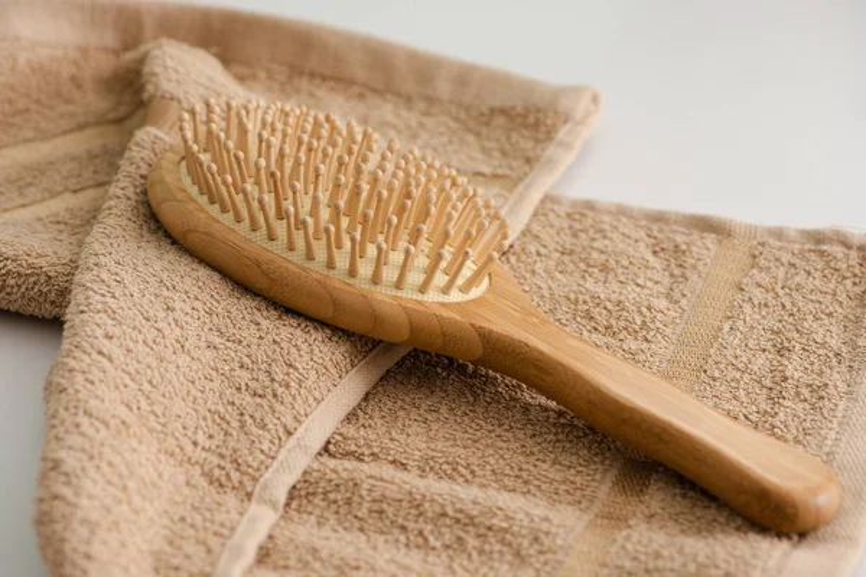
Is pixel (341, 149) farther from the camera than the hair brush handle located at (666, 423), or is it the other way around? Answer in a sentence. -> Between the hair brush handle located at (666, 423) and pixel (341, 149), the one that lies farther from the camera is pixel (341, 149).
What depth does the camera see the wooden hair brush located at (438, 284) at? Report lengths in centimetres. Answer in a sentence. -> The camera is separated from the wooden hair brush located at (438, 284) by 46.3 cm.
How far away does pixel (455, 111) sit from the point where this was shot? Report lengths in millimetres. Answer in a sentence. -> Looking through the camera, pixel (455, 111) is about 611 mm away.
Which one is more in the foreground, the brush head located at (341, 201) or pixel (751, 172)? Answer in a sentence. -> Of the brush head located at (341, 201) and pixel (751, 172), nearest the camera position is the brush head located at (341, 201).
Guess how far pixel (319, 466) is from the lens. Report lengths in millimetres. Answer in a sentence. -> Pixel (319, 466) is at a depth of 436 mm.
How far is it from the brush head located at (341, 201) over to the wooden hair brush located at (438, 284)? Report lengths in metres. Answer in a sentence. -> Going straight from the brush head located at (341, 201) to the wooden hair brush located at (438, 284) covers 0.038 m.
